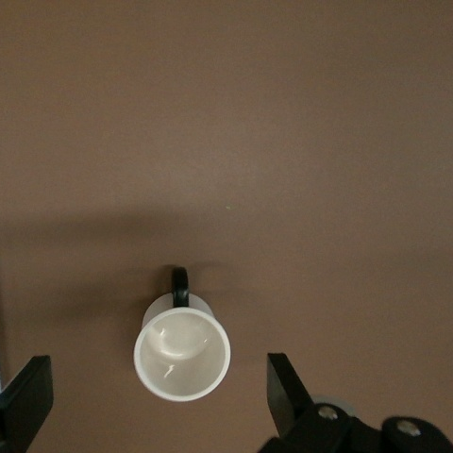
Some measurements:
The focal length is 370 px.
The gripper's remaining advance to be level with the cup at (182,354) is 25.8 cm.
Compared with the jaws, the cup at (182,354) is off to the right.
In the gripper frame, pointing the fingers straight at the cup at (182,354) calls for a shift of 1.2 cm right and 12.1 cm down.
